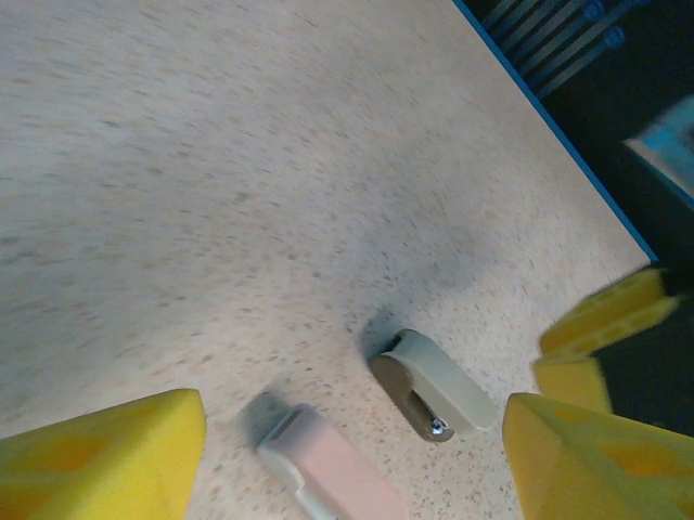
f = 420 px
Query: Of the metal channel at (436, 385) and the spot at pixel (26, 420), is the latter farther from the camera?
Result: No.
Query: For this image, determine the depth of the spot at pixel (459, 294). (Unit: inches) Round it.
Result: 12
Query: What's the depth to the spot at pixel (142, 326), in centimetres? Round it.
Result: 19
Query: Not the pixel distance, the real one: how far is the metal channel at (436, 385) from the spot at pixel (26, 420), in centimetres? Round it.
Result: 18
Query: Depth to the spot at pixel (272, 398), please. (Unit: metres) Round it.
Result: 0.21
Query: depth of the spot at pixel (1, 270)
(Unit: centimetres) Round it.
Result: 17
